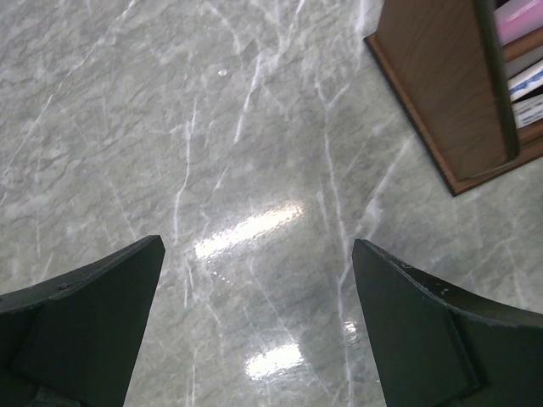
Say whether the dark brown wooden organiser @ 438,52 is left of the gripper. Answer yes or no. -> no
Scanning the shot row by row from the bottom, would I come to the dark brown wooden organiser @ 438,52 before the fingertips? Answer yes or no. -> no
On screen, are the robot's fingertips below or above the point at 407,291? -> above
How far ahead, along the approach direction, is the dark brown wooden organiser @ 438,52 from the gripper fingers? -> 109 mm
